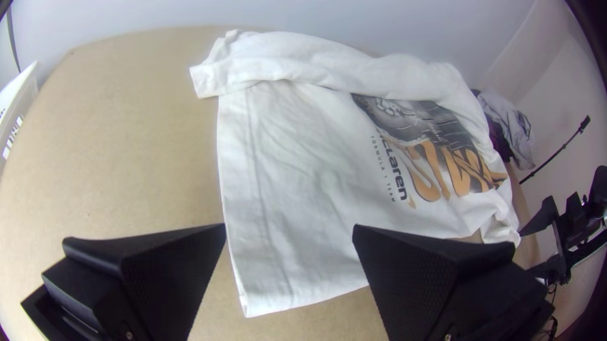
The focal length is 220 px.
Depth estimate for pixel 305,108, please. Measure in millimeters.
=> 242 millimeters
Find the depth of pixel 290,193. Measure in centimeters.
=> 18.1 centimeters
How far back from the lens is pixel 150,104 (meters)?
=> 0.187 meters
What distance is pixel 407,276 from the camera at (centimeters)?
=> 6.1 centimeters
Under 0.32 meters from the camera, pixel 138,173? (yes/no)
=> yes
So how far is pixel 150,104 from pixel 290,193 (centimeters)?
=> 17.2 centimeters
